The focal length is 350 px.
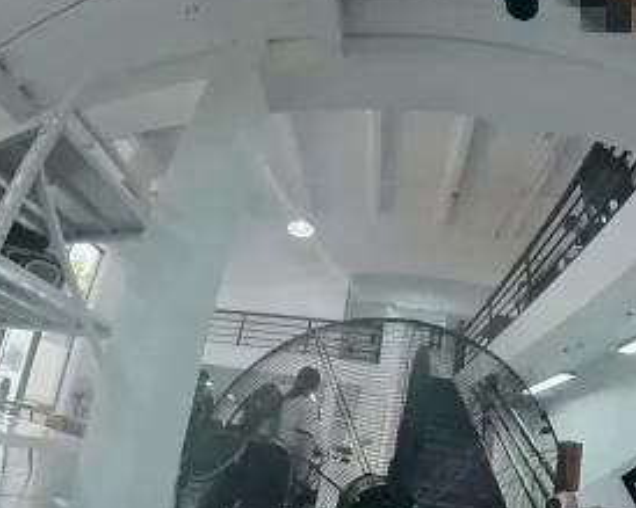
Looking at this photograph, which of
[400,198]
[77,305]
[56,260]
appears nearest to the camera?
[77,305]

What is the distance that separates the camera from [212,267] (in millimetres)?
1189

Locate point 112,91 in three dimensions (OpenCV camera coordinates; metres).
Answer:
(-1.055, -0.950, 1.762)

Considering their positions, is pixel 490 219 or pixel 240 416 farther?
pixel 490 219

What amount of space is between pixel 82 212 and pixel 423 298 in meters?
5.97

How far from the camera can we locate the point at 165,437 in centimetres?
87.5

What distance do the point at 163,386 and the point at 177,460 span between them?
28.1 centimetres

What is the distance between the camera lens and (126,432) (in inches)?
30.68

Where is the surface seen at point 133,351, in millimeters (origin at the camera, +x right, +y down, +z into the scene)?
(-539, 260, 908)

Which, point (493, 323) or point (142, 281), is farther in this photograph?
point (493, 323)

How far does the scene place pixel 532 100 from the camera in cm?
151.7

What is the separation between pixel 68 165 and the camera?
1.01m

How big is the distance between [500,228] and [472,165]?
1669 mm

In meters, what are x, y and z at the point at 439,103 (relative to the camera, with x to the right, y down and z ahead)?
(0.534, -0.683, 1.593)

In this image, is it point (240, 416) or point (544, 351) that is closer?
point (240, 416)

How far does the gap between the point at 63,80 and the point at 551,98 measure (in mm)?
2539

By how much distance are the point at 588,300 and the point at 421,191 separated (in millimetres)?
4348

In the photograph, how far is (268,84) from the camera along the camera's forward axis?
162.3 cm

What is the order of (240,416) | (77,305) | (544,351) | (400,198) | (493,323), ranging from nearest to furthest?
(240,416) < (77,305) < (544,351) < (493,323) < (400,198)

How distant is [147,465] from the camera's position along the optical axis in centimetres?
77.7

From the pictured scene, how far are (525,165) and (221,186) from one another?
584.5 cm

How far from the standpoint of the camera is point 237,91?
58.64 inches

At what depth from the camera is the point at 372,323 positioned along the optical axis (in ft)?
2.13
